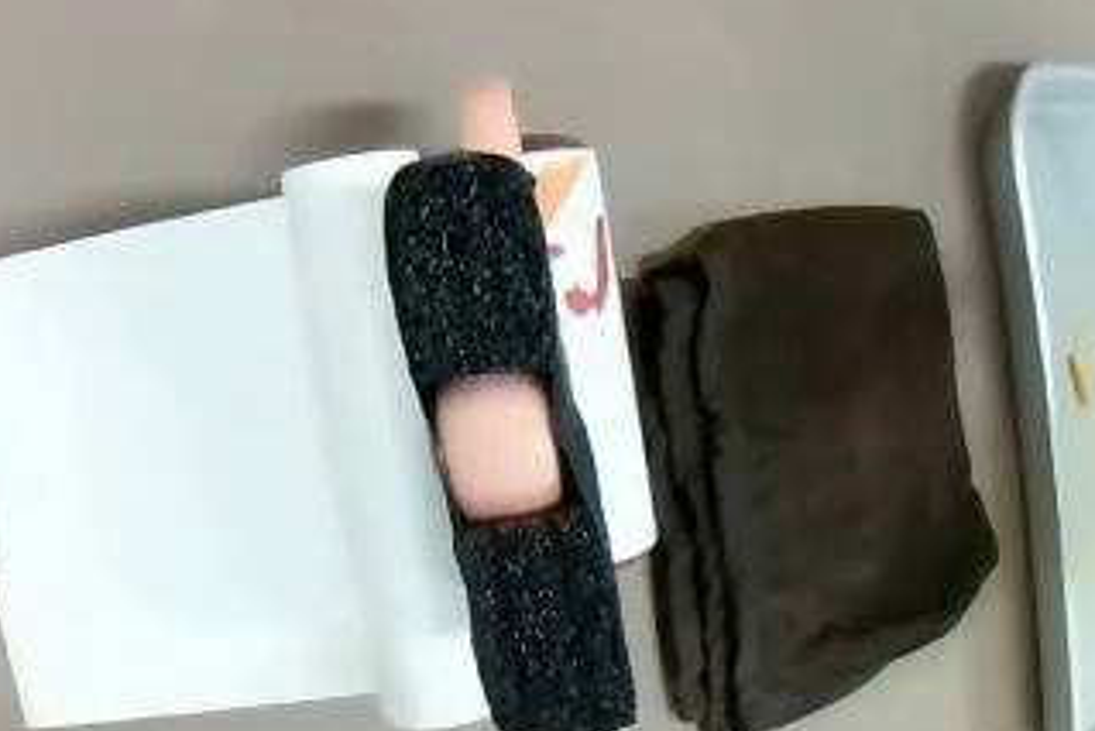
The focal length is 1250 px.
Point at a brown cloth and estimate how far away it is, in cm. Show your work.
Location: (828, 547)
Edge pixels: (777, 213), (842, 696)
Apparent span = √((842 − 777)² + (696 − 213)²) = 487 px
Actual span ≈ 17.5 cm
Distance = focal length × actual span ÷ apparent span = 1250 × 17.5 ÷ 487 = 44.9 cm
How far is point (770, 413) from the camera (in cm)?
40.7
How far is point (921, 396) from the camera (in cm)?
45.8
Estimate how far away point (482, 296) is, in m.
0.158
